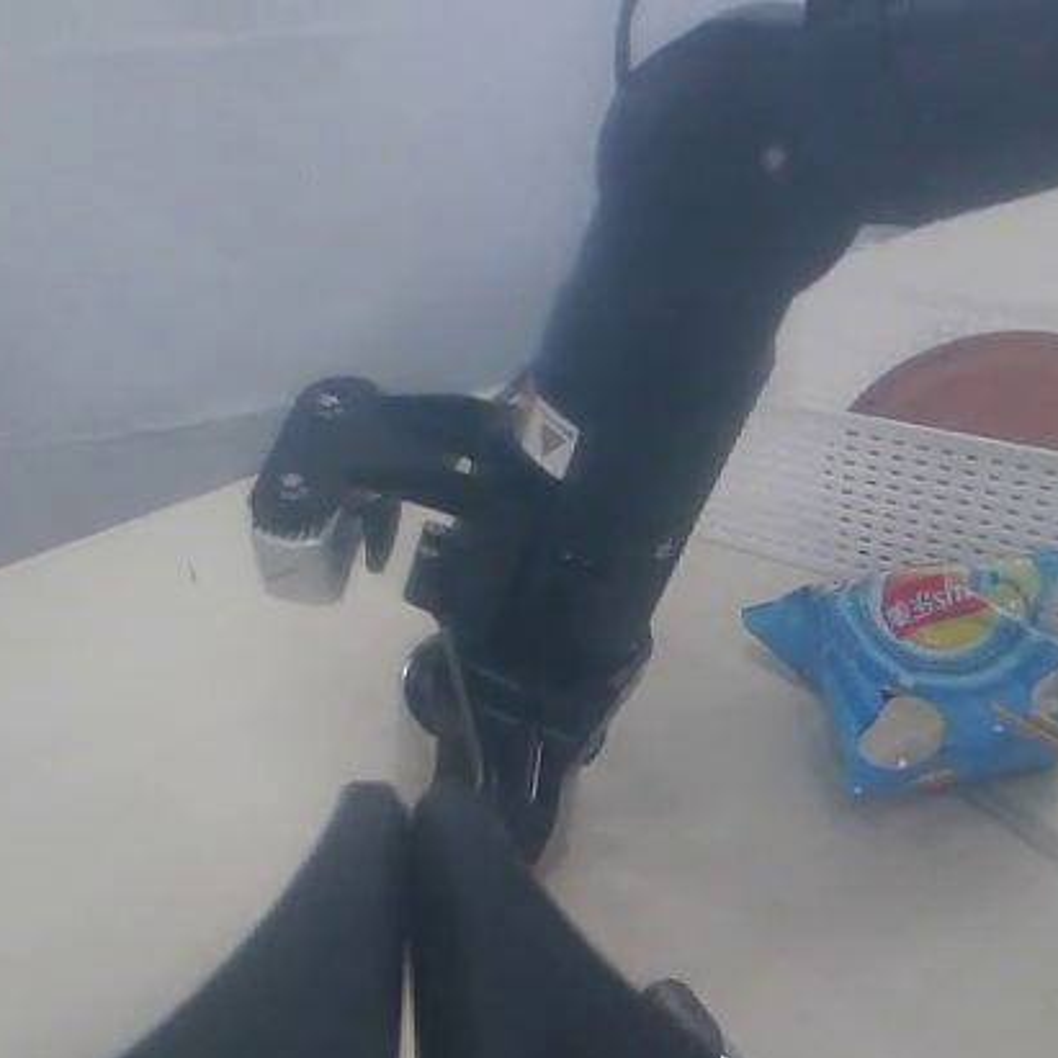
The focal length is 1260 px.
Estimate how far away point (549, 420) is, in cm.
38.1
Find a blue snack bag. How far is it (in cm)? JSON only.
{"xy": [912, 655], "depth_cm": 48.3}
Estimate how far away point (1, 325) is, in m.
0.82
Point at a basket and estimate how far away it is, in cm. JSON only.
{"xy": [830, 490], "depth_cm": 57.9}
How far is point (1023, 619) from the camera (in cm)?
48.9
